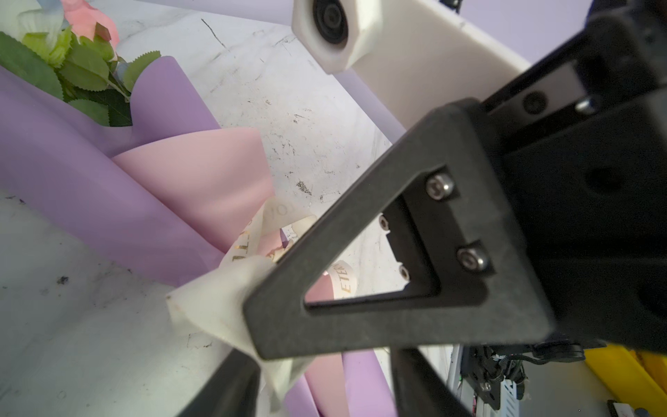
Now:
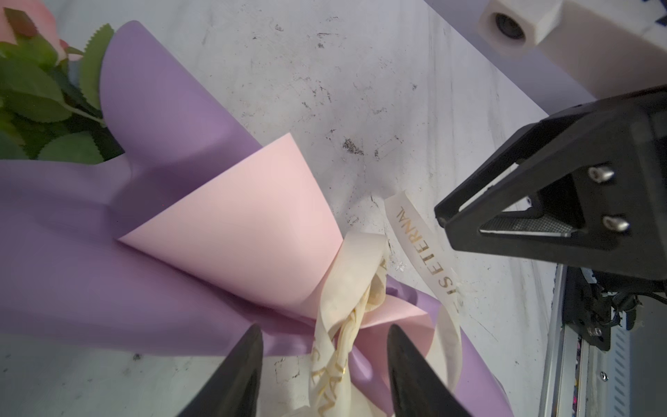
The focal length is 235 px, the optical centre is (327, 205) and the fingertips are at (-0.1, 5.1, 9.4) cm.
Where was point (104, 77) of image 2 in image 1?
[142, 76]
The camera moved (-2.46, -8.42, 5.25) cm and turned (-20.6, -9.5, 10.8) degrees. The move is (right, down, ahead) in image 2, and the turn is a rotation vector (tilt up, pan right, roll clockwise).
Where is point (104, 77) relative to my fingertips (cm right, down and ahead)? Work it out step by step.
Same point in image 1: (142, 76)
Lens distortion: small, but non-square pixels can throw off triangulation
Depth ≈ 14.5 cm
Right of the camera ≈ -13.8 cm
Down from the camera ≈ -7.4 cm
Offset = (right, down, depth) − fingertips = (-13.8, -7.4, 14.5) − (-0.1, 5.1, 9.4) = (-13.7, -12.5, 5.1) cm
If I closed now, would that point be between the fingertips? no
